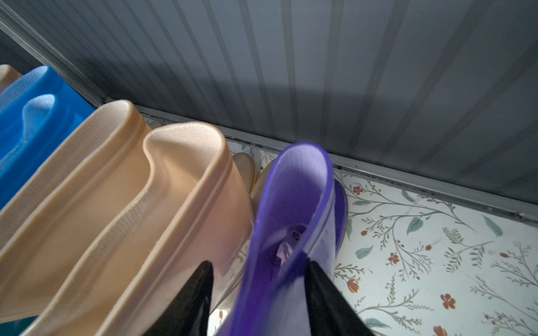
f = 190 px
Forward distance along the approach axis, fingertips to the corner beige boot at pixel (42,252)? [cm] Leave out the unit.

2.5

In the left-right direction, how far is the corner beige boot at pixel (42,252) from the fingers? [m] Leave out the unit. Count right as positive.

-0.148

